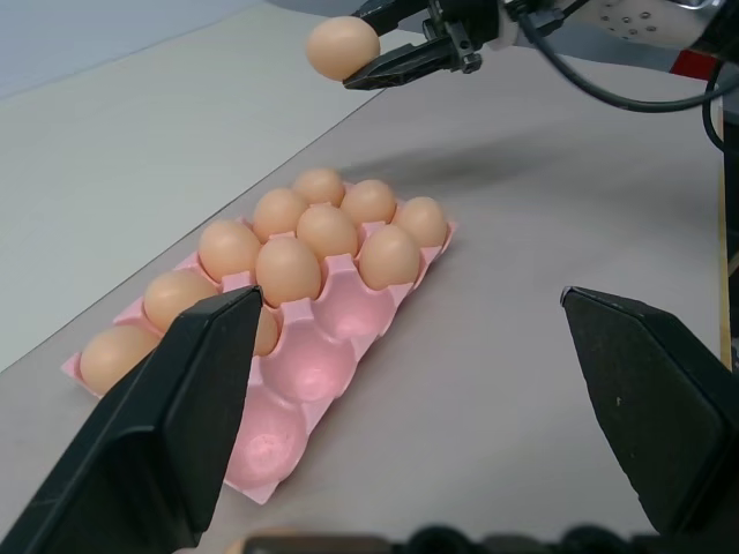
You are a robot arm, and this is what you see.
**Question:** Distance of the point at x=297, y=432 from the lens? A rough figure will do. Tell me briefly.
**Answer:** Depth: 21 cm.

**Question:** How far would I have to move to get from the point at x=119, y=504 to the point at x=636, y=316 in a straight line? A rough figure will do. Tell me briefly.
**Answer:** Roughly 8 cm in a straight line.

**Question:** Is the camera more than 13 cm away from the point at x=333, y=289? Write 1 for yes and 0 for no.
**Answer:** 1

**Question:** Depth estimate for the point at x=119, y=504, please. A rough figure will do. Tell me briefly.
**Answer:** It's roughly 6 cm from the lens.

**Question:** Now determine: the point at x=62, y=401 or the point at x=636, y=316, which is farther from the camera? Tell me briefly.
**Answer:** The point at x=62, y=401 is the farther one.

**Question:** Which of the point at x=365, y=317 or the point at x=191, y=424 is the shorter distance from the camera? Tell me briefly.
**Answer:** The point at x=191, y=424, I think.

